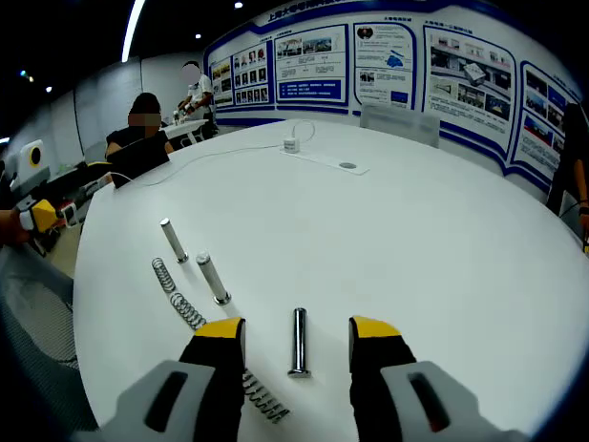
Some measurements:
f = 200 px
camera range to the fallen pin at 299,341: 13.2 centimetres
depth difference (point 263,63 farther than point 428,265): 216.2 centimetres
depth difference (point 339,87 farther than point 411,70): 64.1 centimetres
